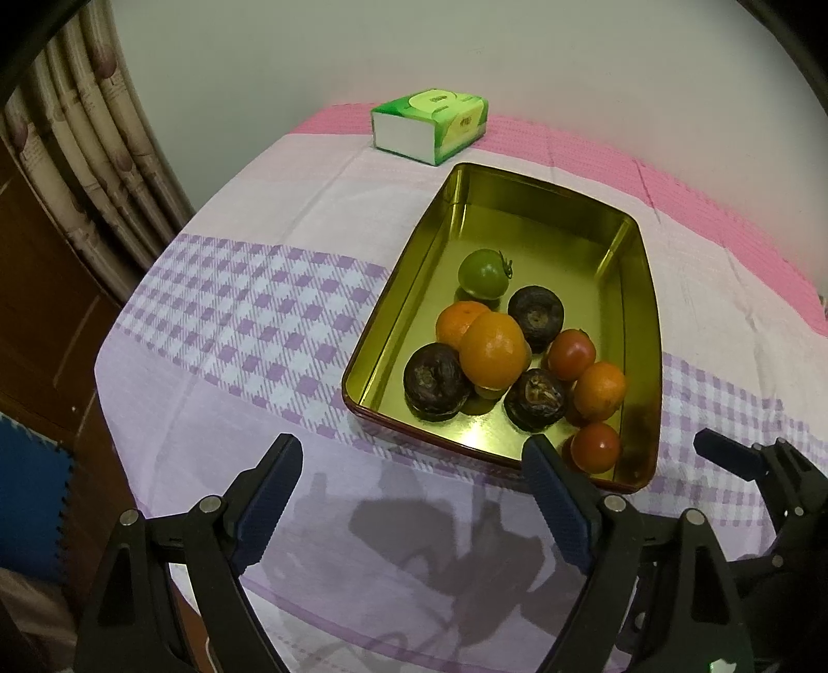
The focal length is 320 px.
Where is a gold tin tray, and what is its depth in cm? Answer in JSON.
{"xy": [639, 290], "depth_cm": 19.8}
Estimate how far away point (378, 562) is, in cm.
15.3
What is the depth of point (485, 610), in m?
0.14
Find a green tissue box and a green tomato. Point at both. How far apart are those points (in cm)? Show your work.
Green tissue box: at (431, 125), depth ≈ 28.2 cm
Green tomato: at (484, 273), depth ≈ 20.9 cm
Gap in the image plane ≈ 19.4 cm
Depth gap = 28.2 - 20.9 = 7.3 cm
Straight-line distance = √(gap in the image plane² + depth gap²) = √(19.4² + 7.3²) = 20.7 cm
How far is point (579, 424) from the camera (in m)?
0.19
